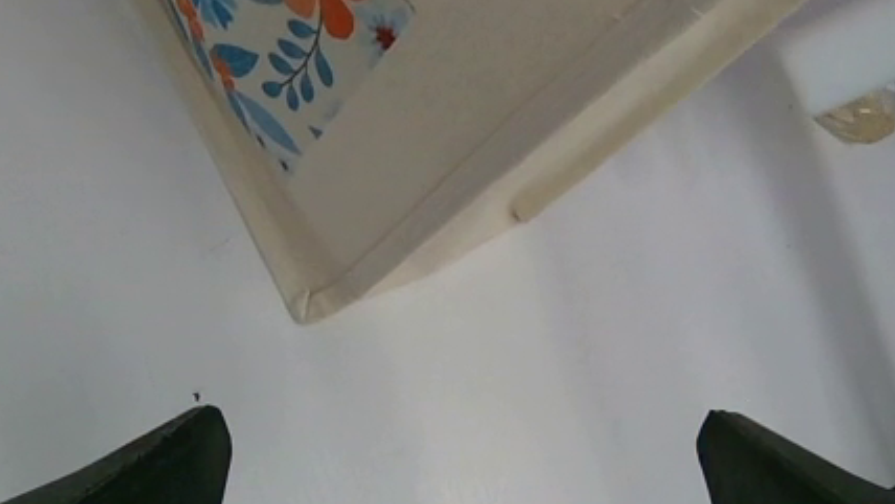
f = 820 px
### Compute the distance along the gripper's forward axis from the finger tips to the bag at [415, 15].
approximately 0.142 meters

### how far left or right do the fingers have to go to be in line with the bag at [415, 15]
left: 0.018 meters

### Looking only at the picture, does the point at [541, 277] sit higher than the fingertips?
yes

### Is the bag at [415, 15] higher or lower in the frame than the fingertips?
higher

